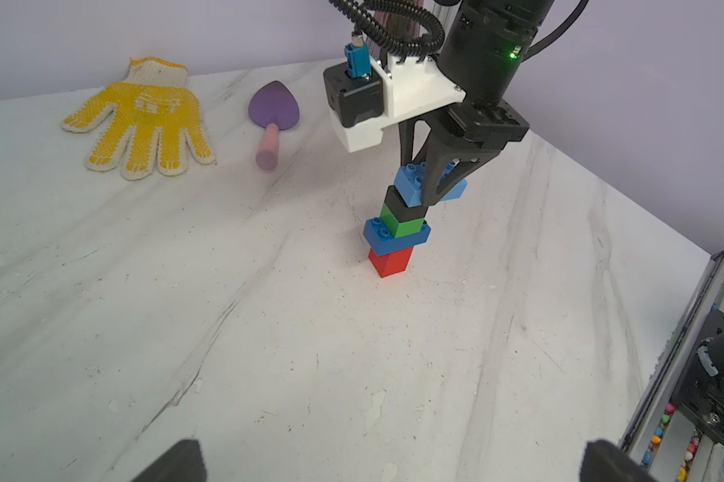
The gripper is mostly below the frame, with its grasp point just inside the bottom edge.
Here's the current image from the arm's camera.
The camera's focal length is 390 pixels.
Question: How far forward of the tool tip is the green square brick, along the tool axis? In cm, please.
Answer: In the pointing direction, the distance still to close between the jaws and the green square brick is 28.3 centimetres.

